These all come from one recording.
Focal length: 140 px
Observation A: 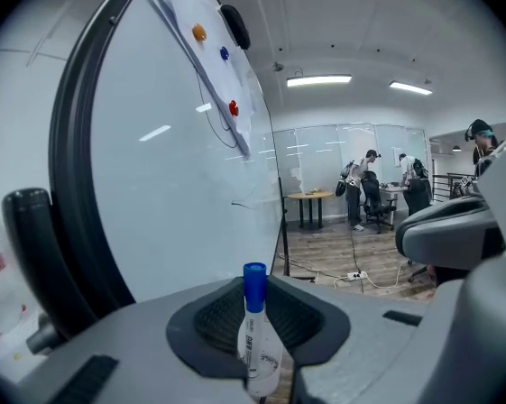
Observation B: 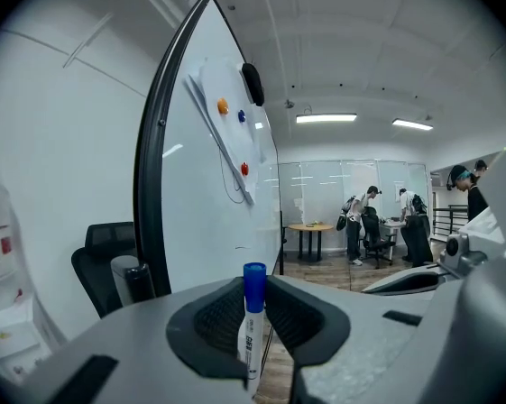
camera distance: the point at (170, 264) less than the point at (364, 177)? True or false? True
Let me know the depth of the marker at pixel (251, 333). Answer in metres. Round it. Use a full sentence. The distance between the lens and the marker at pixel (251, 333) is 0.10 m.
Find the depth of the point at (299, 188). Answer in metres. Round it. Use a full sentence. By my estimate, the point at (299, 188) is 3.39 m from the camera.
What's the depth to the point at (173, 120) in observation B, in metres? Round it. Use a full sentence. The point at (173, 120) in observation B is at a depth of 0.11 m.
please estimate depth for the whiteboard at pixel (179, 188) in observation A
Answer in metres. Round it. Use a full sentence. Relative to the camera, the whiteboard at pixel (179, 188) in observation A sits at a depth of 0.10 m.
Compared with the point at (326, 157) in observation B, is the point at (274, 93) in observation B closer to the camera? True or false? True
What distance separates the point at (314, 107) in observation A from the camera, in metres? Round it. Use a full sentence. The estimated depth of the point at (314, 107) in observation A from the camera is 2.89 m.
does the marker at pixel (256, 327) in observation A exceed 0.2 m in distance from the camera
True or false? False
